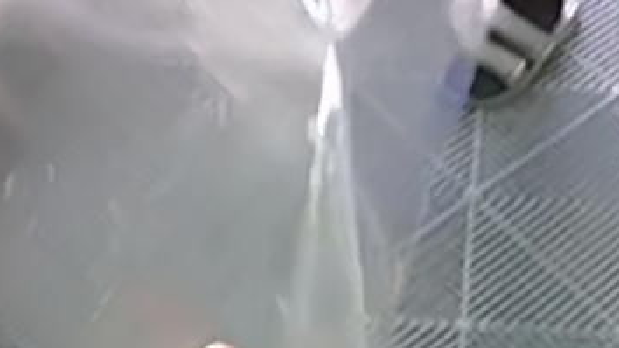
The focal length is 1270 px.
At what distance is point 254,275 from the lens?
1.325 ft

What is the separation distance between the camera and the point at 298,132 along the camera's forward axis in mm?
400

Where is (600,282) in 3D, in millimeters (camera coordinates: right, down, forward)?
(349, 130, 1498)

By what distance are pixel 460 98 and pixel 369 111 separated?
121mm

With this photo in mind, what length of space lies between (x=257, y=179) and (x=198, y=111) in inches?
1.24

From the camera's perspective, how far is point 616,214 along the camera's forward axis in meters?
1.555

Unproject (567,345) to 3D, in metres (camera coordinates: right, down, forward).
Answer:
(0.298, 0.199, 1.446)

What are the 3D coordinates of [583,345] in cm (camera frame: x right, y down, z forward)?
(31.6, 19.9, 144.5)

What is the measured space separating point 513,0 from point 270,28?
1.284 m

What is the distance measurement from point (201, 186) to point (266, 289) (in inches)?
1.68

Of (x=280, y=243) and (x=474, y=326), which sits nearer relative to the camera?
(x=280, y=243)

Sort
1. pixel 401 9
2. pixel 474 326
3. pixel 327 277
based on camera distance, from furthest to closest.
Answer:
pixel 401 9 > pixel 474 326 > pixel 327 277

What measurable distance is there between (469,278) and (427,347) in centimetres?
10.8

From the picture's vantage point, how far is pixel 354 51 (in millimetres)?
1617

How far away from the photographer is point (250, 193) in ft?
1.304

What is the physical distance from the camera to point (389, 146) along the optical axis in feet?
5.289

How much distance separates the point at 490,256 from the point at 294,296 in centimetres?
114.3

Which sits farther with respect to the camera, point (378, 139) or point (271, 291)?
point (378, 139)

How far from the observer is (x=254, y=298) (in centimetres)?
40.6

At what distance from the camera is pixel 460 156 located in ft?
5.289

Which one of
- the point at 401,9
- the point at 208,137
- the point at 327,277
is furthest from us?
the point at 401,9

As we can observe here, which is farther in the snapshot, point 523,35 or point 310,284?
point 523,35

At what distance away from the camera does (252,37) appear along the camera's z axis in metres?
0.387
